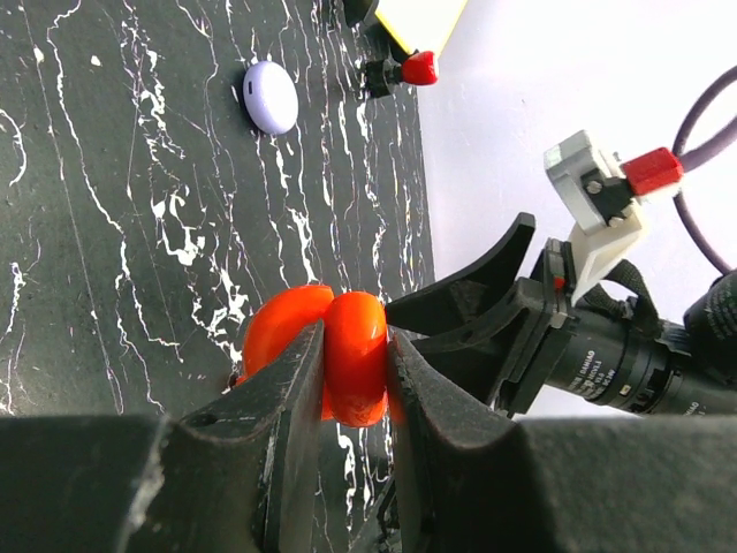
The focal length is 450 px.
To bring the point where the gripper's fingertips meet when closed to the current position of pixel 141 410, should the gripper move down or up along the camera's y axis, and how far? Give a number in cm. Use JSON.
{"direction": "down", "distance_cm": 4.7}

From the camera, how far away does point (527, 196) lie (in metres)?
0.70

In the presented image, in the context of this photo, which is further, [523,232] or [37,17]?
[523,232]

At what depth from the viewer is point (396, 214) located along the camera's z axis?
0.59 m

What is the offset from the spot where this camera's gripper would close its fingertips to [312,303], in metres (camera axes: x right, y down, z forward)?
(-0.014, -0.011, 0.005)

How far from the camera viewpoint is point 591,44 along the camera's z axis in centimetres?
62.9

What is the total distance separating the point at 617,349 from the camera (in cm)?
23.2

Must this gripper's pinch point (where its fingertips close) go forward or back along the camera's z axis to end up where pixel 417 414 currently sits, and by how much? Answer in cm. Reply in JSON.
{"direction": "back", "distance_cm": 7.0}

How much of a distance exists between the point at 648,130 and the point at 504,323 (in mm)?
572

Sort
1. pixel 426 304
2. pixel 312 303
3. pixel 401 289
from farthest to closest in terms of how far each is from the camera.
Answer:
pixel 401 289
pixel 426 304
pixel 312 303

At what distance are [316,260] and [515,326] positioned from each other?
0.21m

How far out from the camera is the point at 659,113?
61.4cm

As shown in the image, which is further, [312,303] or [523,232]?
[523,232]

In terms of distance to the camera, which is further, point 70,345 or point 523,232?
point 523,232

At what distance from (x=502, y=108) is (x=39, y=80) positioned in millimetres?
640

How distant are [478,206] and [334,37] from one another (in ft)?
1.26

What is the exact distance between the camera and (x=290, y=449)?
0.262ft

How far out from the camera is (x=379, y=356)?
138 millimetres

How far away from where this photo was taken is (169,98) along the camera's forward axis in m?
0.25

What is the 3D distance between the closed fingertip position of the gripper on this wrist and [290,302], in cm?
2.5

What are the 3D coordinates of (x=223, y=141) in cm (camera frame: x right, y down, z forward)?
(-8.8, -8.9, 29.0)

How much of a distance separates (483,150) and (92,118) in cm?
61.1

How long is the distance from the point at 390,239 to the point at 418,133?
0.22m

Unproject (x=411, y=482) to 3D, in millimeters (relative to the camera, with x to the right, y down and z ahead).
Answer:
(9, 36, 80)

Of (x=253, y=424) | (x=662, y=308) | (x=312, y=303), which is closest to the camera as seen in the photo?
(x=253, y=424)

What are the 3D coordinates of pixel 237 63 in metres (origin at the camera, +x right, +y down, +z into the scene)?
(-0.083, -0.147, 0.305)

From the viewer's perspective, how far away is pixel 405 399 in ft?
0.29
